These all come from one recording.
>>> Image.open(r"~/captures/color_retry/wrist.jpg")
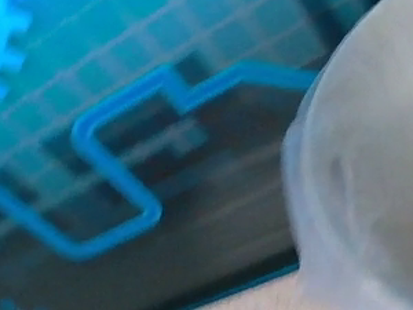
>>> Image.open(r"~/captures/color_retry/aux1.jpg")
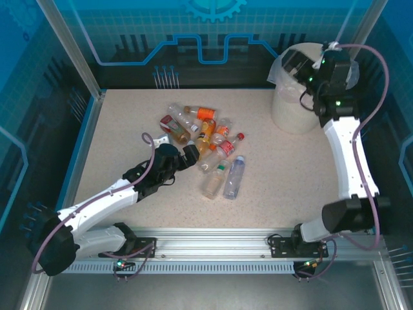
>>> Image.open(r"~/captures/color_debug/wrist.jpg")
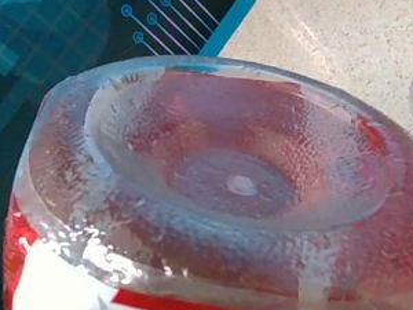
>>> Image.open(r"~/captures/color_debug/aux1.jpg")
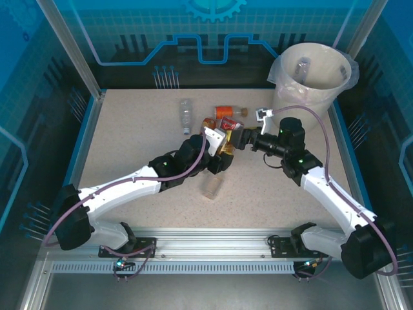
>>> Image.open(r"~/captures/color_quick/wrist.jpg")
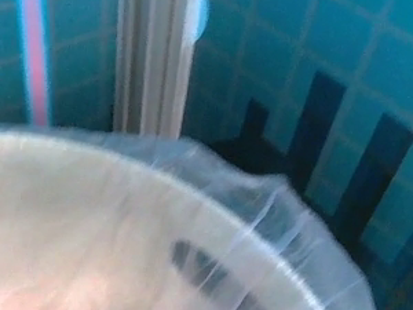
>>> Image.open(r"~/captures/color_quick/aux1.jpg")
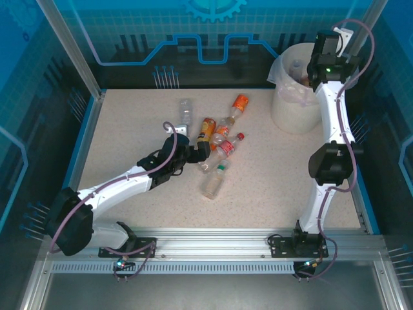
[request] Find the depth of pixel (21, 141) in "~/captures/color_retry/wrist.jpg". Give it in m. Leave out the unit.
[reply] 0.49
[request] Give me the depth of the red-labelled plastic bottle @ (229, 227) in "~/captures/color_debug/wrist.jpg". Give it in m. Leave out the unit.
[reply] 0.07
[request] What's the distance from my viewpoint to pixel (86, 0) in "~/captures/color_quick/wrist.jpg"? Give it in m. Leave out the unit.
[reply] 0.32
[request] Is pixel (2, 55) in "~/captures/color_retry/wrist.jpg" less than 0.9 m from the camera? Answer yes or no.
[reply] Yes.
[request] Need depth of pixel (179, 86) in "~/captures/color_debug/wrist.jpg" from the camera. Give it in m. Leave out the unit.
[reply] 0.09
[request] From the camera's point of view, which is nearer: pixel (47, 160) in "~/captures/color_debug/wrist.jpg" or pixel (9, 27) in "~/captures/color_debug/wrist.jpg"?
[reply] pixel (47, 160) in "~/captures/color_debug/wrist.jpg"
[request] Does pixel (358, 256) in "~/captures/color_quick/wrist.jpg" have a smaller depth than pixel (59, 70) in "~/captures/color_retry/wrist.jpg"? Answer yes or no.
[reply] Yes.
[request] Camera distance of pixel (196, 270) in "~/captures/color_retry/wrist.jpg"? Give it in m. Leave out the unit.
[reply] 0.63
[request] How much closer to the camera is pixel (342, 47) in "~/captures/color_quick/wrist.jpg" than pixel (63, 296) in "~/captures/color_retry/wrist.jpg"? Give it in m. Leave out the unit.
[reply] 0.38
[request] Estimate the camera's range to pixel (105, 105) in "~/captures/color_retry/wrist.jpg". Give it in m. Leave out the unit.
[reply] 0.47
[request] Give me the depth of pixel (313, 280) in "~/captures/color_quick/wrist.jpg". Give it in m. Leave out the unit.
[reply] 0.19
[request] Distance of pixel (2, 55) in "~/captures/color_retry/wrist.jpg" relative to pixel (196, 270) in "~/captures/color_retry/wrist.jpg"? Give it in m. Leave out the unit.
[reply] 0.33
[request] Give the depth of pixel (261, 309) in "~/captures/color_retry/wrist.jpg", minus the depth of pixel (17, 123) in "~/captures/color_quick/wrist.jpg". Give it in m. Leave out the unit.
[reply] 0.26
